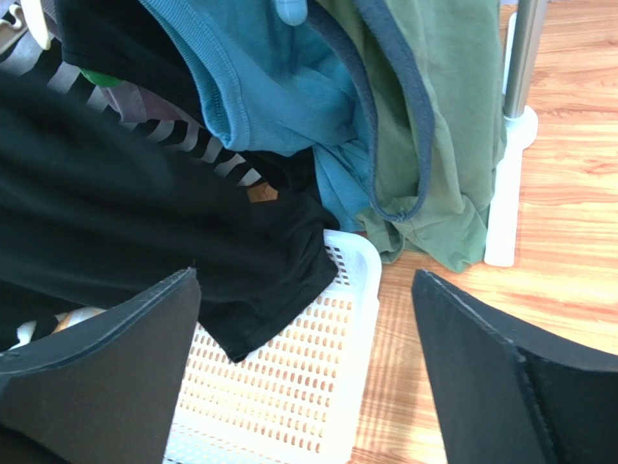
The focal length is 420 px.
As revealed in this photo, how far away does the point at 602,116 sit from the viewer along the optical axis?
0.503m

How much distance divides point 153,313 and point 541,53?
2.088 feet

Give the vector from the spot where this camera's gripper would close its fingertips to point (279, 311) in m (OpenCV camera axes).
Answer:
(-0.033, 0.074, 0.326)

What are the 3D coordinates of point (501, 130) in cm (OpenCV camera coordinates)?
(21.7, -11.4, 46.7)

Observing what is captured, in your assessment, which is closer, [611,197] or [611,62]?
[611,197]

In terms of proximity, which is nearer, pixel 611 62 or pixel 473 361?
pixel 473 361

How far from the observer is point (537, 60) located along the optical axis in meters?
0.560

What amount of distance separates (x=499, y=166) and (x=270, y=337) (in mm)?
340

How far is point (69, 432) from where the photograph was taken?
7.1 cm

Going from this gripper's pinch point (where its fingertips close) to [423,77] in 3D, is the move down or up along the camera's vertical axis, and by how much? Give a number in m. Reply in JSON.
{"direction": "up", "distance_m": 0.123}

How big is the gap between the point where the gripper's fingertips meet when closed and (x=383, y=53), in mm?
183

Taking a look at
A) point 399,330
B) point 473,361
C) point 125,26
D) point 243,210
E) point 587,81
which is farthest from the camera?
point 587,81

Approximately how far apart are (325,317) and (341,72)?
27.9cm

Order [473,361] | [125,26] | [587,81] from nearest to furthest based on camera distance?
1. [473,361]
2. [125,26]
3. [587,81]

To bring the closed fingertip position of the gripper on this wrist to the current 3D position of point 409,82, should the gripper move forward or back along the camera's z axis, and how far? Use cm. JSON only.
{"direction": "forward", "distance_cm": 12.2}

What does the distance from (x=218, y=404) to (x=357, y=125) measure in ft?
1.185

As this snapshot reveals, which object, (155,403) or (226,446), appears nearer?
(155,403)

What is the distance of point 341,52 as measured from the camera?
0.253 meters

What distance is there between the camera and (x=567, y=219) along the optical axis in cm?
46.8

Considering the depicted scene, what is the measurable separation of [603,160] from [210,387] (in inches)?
21.30

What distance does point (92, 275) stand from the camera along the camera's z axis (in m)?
0.343

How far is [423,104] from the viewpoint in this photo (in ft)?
0.959

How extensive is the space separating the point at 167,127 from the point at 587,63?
0.538m

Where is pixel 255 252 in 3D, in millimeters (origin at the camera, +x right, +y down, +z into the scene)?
(-56, 22, 429)

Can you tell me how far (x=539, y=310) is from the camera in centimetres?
44.1

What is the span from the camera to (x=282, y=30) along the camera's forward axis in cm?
30.8

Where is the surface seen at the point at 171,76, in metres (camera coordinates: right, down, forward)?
(-0.105, -0.119, 0.314)
